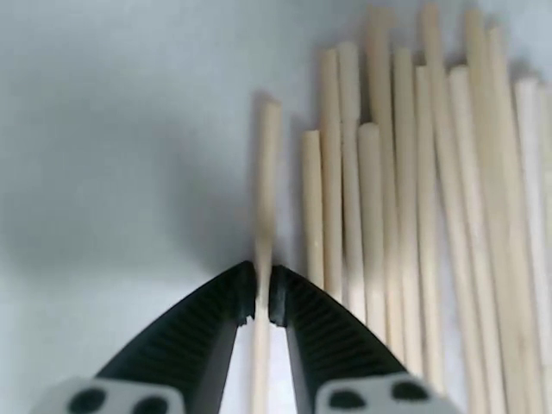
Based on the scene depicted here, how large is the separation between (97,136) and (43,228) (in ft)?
0.116

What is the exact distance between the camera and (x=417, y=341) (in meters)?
0.143

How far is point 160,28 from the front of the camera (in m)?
0.108

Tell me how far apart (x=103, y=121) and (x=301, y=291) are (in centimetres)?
7.6

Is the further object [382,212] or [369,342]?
[382,212]

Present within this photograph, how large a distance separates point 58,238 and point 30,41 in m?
0.059

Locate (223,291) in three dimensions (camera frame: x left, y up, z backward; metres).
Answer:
(0.017, -0.024, -0.110)

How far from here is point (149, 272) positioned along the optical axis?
13.0cm

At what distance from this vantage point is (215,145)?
0.390 feet

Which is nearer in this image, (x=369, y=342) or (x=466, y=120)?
(x=369, y=342)

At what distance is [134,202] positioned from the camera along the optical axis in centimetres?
12.2

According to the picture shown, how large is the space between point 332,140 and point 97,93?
7.1 centimetres

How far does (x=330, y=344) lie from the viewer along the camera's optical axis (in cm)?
9.3

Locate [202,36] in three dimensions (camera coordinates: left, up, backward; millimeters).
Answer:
(23, 48, -110)

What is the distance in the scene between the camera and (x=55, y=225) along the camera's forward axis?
0.123 m

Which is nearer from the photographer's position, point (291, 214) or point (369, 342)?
point (369, 342)

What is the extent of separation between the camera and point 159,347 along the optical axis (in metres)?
0.089

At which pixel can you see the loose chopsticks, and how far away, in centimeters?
[414, 216], 13.4 centimeters
